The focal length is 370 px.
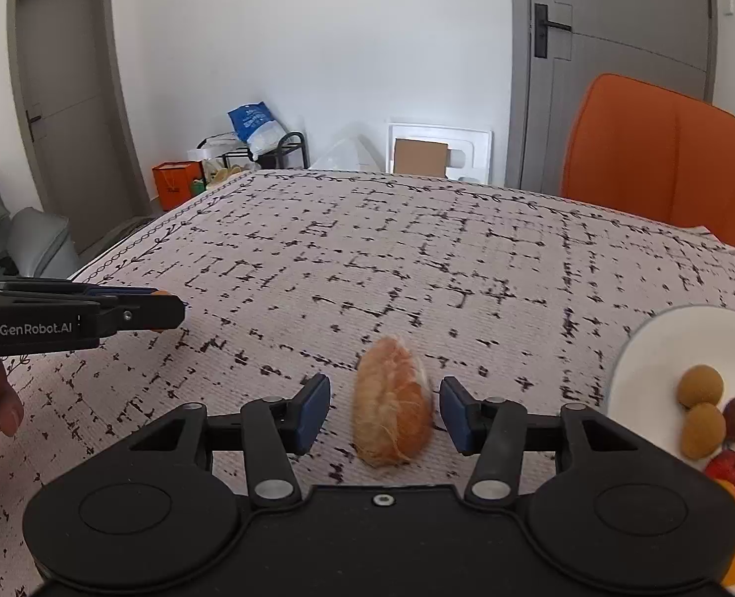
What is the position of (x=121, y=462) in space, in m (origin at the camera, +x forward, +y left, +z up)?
(0.056, 0.049, -0.032)

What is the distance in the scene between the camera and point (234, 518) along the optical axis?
0.156 feet

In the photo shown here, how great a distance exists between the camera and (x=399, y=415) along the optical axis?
138 millimetres

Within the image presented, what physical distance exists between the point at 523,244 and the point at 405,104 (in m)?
1.443

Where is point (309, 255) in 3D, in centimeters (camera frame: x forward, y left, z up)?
(28.5, 4.5, 3.3)

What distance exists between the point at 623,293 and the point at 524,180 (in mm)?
1399

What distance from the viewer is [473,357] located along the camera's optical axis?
19.0 cm

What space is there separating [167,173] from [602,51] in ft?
8.220

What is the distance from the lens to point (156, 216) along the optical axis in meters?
2.290

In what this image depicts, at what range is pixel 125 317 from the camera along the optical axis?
0.494 ft

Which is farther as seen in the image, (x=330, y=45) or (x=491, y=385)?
(x=330, y=45)

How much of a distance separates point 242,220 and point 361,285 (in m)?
0.175

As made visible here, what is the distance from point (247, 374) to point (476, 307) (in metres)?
0.139

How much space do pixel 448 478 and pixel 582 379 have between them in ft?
0.299

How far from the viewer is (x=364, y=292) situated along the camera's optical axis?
23.8cm

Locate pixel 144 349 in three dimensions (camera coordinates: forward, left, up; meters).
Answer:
(0.212, 0.147, -0.034)

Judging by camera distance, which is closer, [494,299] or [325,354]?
[325,354]

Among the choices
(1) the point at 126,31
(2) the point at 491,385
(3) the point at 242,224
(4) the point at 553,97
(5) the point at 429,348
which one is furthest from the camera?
(1) the point at 126,31

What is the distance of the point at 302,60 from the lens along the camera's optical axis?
150.9cm

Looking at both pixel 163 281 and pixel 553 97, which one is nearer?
pixel 163 281

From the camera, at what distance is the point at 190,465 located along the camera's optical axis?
6.1 centimetres

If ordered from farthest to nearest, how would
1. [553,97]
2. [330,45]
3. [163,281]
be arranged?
[330,45] → [553,97] → [163,281]

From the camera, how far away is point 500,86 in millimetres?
1253
